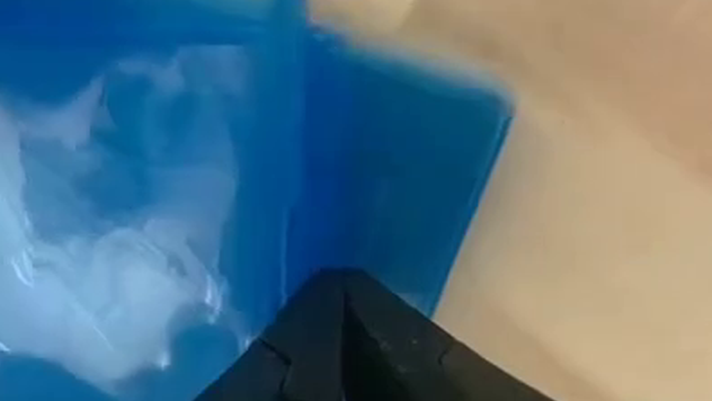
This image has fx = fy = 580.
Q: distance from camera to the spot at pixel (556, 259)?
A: 12.6 cm
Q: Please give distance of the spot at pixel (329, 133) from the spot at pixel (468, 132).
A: 2.8 cm
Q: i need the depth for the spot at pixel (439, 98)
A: 11.9 cm
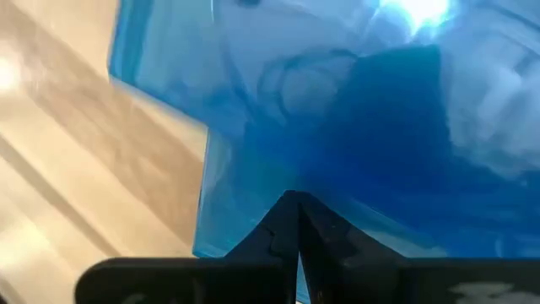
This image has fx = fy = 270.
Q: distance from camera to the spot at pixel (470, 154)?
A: 9.6 cm
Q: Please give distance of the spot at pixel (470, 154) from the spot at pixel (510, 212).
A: 2.4 cm
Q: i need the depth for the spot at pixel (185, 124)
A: 13.6 cm
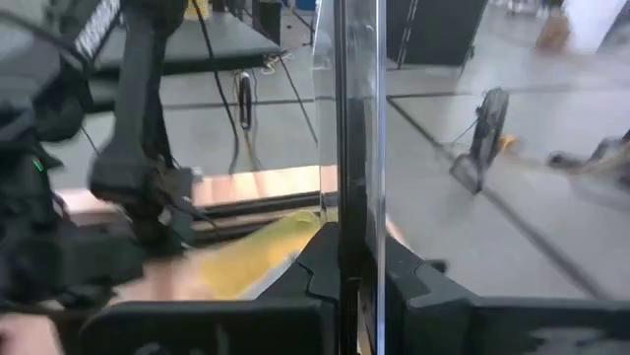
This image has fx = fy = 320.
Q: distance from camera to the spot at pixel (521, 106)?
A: 339.7 cm
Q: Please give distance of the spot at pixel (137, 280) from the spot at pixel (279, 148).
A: 218.3 cm
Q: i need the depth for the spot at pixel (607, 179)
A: 243.2 cm
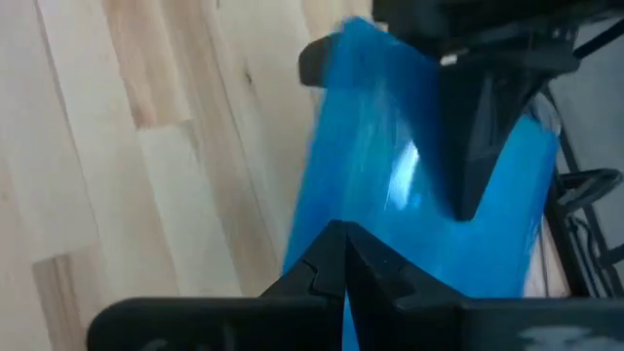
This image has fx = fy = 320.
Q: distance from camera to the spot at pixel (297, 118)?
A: 30.1 cm
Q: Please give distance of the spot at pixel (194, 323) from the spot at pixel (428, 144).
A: 12.5 cm
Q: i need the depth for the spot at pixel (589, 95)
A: 165.7 cm
